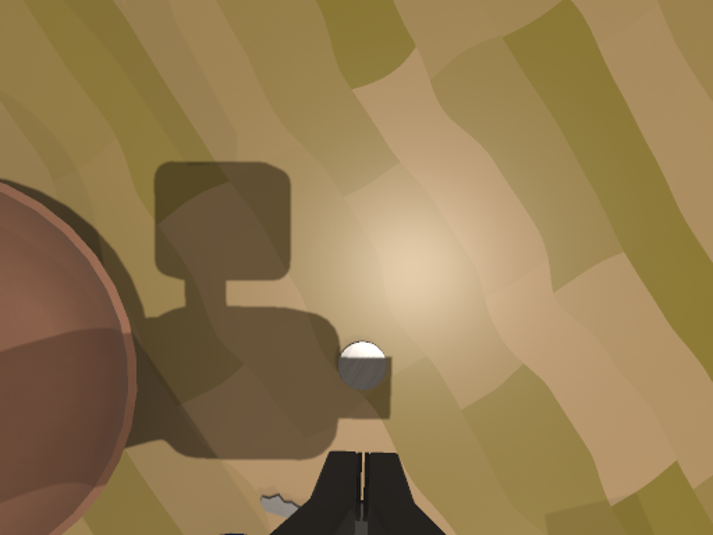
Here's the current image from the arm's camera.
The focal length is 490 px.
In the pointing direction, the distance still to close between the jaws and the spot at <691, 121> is 3.1 inches.
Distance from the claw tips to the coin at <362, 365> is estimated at 2.8 inches.
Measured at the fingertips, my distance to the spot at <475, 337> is 3.6 inches.
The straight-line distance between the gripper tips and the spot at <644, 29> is 8.2 inches.
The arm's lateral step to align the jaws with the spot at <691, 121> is 5.4 inches to the right.
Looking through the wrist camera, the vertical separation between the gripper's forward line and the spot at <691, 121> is 4.6 inches up.
